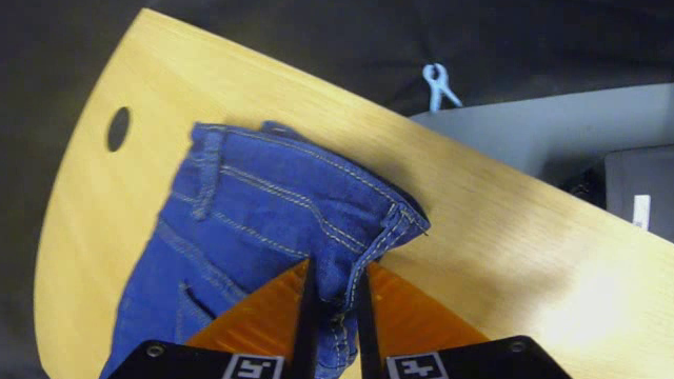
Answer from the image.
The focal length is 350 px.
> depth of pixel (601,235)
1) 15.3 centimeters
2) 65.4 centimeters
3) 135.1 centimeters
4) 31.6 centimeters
1
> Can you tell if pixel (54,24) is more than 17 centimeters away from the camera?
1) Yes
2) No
1
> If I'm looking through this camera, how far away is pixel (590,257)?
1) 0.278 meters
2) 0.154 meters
2
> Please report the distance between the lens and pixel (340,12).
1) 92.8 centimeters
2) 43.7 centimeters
2
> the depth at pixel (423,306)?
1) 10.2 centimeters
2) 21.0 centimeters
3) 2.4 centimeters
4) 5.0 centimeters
1
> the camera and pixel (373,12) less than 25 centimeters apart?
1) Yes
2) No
2
